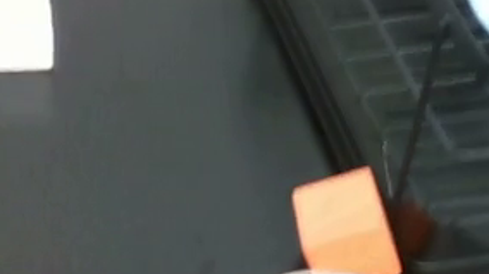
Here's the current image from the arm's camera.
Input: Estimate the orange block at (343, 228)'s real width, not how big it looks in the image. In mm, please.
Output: about 41 mm
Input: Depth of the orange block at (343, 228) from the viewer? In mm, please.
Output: about 472 mm
